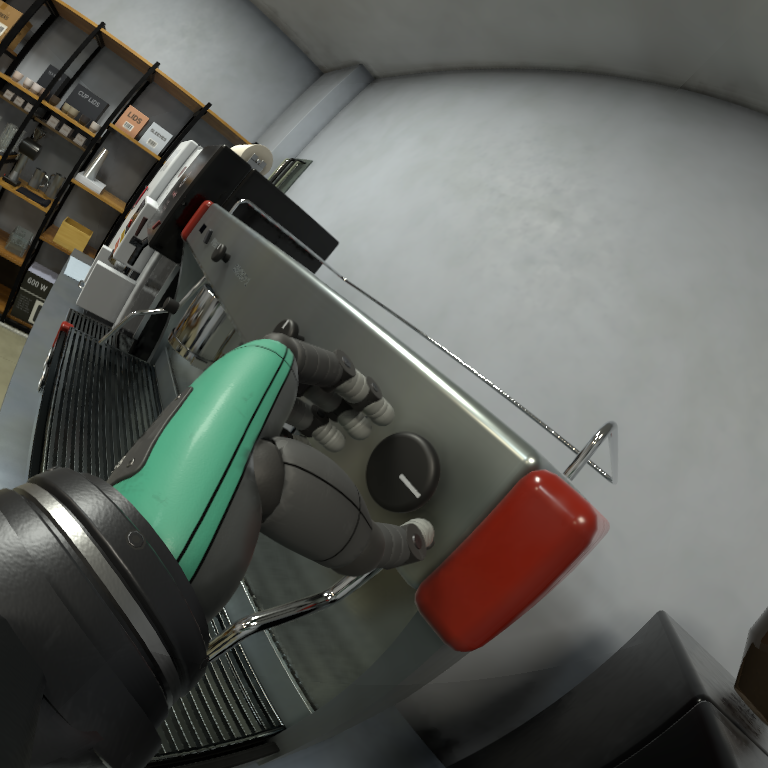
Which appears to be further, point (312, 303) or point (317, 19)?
point (317, 19)

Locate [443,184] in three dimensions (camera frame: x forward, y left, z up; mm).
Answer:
(1179, -204, 682)

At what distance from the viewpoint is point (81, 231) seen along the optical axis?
1672 millimetres

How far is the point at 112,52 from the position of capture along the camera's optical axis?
1.340 metres

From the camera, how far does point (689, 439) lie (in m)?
0.553

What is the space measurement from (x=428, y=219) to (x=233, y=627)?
1.200 m

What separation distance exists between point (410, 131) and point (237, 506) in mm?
1785

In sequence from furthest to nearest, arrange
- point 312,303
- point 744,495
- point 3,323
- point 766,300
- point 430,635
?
point 3,323 → point 766,300 → point 744,495 → point 312,303 → point 430,635

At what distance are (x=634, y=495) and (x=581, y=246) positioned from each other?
0.593 m

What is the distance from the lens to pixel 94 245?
2.036 m

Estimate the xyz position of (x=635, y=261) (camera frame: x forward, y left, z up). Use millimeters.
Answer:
(722, -581, 283)

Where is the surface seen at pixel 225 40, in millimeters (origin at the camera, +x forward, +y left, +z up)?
(1716, 1089, 2359)

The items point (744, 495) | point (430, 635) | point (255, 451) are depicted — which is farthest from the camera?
point (744, 495)

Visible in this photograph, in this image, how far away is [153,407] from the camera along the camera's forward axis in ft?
2.222

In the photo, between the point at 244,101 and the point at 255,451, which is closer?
the point at 255,451

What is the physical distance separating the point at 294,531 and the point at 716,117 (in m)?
1.455

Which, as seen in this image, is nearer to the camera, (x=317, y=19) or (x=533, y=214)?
(x=533, y=214)

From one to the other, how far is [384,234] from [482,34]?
1098 millimetres

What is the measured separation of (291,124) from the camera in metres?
1.998

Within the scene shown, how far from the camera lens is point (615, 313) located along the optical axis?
71.9 centimetres

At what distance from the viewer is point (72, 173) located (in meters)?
1.427

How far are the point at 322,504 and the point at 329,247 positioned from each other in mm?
1026

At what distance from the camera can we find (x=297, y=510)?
0.310 ft
